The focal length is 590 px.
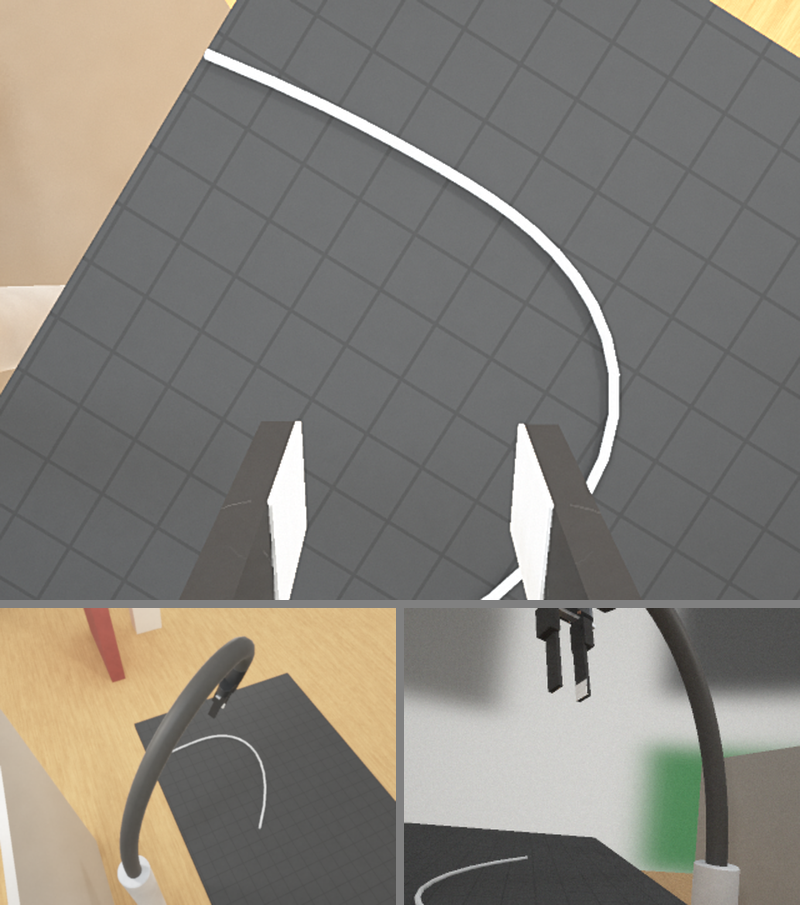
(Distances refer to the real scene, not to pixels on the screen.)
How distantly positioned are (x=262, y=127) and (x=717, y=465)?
1.142 feet

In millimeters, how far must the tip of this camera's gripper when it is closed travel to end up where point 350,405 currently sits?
263

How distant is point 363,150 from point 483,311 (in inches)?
4.83

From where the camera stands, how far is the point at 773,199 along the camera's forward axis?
1.175 ft

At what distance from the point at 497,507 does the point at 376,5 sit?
31.6cm

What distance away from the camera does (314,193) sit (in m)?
0.36

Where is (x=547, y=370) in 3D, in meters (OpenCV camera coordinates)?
(0.090, 0.043, 0.363)

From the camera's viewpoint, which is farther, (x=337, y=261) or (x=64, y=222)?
(x=64, y=222)

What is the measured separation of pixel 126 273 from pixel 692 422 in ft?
1.19

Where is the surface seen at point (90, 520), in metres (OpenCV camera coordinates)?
(-0.194, 0.138, 0.370)

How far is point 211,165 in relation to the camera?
36.0 centimetres

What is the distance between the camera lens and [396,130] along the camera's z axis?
35.9cm

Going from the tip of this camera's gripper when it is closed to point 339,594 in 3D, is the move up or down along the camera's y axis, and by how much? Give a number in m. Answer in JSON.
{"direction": "down", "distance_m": 0.153}

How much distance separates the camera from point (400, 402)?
0.36 meters

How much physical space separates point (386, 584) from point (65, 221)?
88.9cm

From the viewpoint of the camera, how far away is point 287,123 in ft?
1.18

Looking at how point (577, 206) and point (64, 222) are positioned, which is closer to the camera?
point (577, 206)

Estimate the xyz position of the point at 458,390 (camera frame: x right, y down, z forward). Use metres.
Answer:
(0.036, 0.056, 0.364)

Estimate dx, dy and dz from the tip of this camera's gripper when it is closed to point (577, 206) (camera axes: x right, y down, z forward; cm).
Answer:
(10.6, -8.9, 25.3)

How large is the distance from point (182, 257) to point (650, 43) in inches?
12.29

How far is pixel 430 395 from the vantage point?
1.196 feet

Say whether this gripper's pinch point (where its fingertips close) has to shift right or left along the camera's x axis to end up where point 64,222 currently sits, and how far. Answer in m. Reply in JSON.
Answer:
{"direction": "left", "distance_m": 0.565}

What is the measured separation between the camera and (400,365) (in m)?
0.36

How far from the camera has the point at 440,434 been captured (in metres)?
0.37
